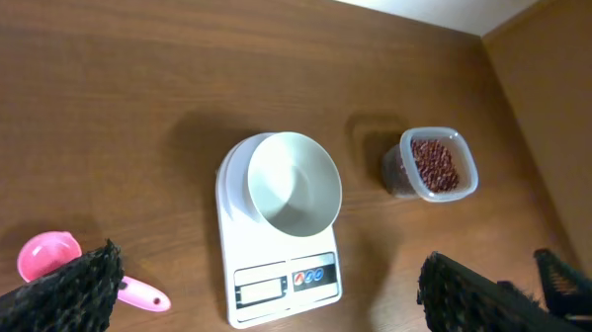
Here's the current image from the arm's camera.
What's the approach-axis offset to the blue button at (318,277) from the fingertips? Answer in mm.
224 millimeters

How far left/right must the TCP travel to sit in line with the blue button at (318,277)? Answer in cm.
5.4 centimeters to the right

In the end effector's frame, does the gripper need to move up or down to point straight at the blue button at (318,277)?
down

